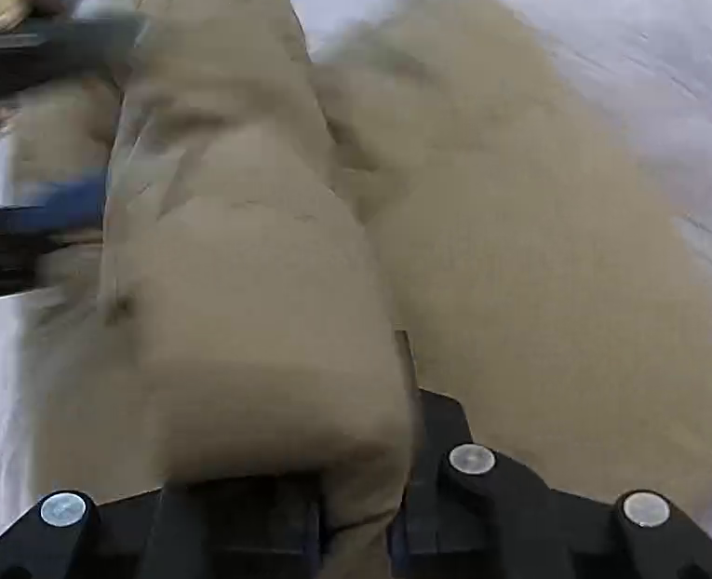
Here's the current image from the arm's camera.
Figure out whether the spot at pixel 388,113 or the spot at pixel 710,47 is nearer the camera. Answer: the spot at pixel 710,47
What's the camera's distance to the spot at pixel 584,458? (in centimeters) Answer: 15.9 centimeters
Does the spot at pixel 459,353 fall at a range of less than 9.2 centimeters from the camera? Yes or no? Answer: no
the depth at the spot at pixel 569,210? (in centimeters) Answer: 18.7 centimeters
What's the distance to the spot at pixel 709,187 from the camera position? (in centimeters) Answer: 16.4 centimeters
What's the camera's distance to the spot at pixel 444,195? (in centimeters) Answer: 21.3 centimeters
